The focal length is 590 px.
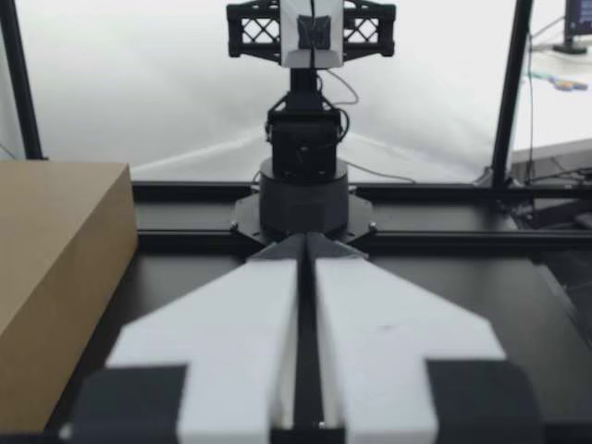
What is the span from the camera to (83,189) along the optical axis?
0.663m

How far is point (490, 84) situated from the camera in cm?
93.7

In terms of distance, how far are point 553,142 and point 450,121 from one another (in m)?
0.263

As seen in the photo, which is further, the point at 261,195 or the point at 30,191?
the point at 261,195

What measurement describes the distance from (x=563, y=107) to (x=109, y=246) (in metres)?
1.063

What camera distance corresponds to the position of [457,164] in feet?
3.334

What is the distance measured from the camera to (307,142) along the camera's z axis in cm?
70.4

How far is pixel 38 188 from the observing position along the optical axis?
66.3 centimetres

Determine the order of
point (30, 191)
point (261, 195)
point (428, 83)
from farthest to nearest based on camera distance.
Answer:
point (428, 83) → point (261, 195) → point (30, 191)

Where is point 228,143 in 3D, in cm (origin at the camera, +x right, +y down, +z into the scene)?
(-15.1, -13.1, 103.3)

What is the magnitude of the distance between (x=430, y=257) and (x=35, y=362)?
47.9cm

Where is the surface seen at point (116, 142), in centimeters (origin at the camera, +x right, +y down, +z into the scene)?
(-31.8, -12.2, 94.8)

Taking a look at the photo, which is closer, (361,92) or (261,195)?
(261,195)

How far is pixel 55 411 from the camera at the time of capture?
0.527 metres

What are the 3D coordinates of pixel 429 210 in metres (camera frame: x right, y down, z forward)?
(0.173, -0.013, 0.886)

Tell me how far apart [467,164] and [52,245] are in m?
0.694

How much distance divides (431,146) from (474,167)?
8.1 cm

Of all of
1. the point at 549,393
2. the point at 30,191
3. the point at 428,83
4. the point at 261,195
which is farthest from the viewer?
the point at 428,83

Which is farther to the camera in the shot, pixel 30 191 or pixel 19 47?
pixel 19 47

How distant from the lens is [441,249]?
787 millimetres

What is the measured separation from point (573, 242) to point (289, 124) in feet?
1.348

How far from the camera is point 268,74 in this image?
0.974m

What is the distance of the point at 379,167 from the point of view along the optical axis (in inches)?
40.39
